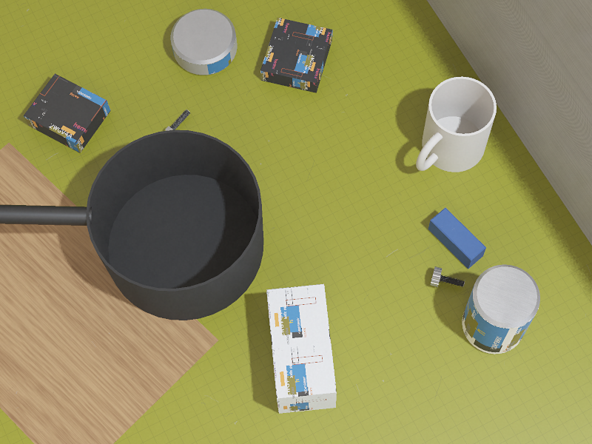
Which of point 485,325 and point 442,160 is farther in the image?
point 442,160

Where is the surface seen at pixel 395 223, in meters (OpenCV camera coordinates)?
(0.123, 0.001, 1.391)

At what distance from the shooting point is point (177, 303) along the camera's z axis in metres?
1.282

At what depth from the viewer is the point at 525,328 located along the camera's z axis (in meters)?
1.255

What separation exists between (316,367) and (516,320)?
22.5 centimetres

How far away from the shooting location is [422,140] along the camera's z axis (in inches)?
56.00

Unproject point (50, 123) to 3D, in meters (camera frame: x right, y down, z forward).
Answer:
(-0.310, -0.124, 1.421)

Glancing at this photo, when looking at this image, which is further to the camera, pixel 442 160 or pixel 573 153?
pixel 442 160

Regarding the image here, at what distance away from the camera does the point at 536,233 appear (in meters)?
1.382

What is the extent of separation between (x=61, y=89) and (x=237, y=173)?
271mm

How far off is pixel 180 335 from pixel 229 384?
0.084 metres

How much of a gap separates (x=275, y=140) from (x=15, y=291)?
0.374 meters

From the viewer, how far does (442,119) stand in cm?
144.1

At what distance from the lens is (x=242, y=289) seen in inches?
52.88

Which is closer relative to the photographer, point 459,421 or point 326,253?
point 459,421

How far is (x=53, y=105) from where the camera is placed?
1.431m

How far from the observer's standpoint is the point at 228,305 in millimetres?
1352
